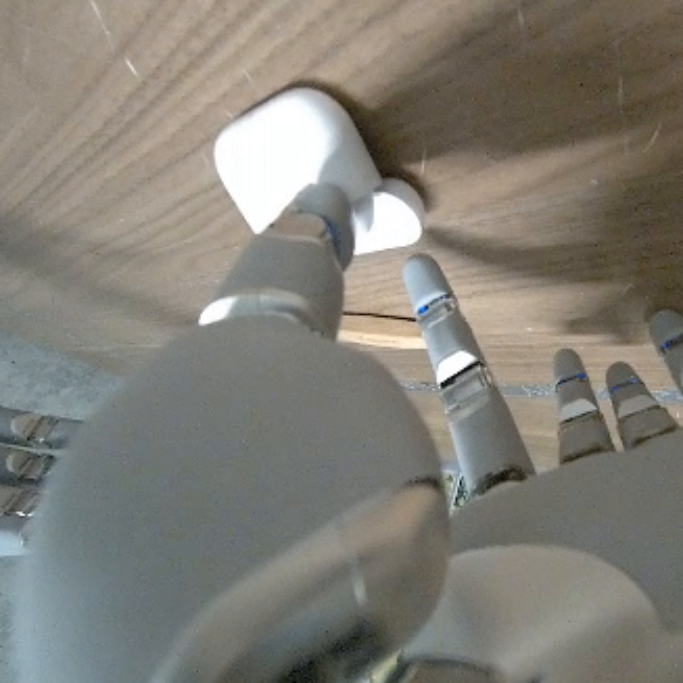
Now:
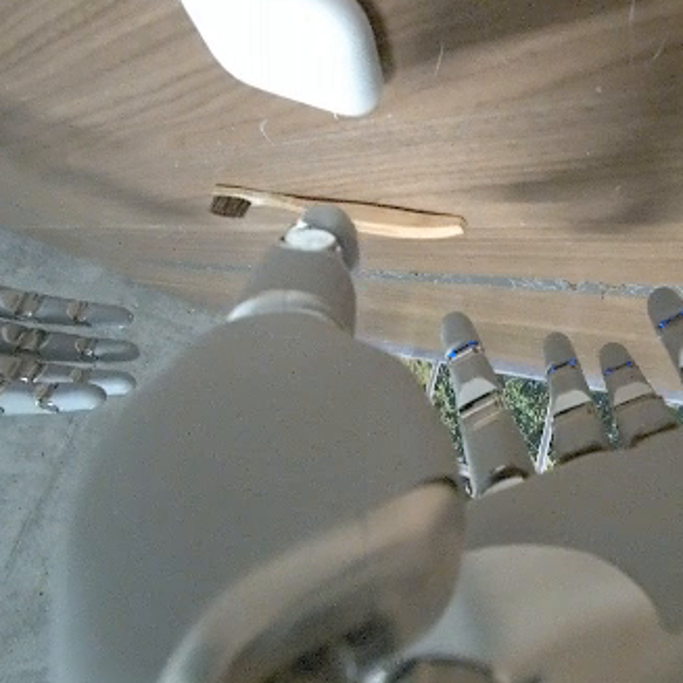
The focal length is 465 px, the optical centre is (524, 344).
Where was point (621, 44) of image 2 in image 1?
[613, 131]
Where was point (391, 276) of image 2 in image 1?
[403, 387]
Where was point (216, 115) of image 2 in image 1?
[219, 235]
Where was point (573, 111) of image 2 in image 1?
[569, 207]
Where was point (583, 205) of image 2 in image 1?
[592, 307]
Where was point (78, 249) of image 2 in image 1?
[118, 368]
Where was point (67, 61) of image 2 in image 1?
[86, 193]
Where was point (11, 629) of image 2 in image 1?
out of view
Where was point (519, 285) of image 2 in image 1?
[533, 393]
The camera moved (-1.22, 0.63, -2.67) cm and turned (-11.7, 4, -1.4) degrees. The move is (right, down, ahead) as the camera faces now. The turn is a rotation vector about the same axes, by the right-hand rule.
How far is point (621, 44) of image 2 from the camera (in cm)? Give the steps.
Match in image 1: (613, 131)
Lens distortion: small, but non-square pixels can throw off triangulation
Depth by eye ≈ 14.0 cm
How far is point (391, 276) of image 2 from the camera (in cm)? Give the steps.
Match in image 1: (403, 387)
Lens distortion: small
With the camera's turn undone = (403, 387) rotated by (11.7, -4, 1.4) degrees = (367, 288)
Parallax in x = 367 - 391 = -24 px
Pixels from centre = 367 - 524 = -157 px
Depth = (focal length * move right - pixels from centre * move ahead) / parallax = (465 * (-1.22) - (-157) * (-2.67)) / (-24) = (-567.3 - 419.19) / (-24) = -986.49 / (-24) = 41.1 cm
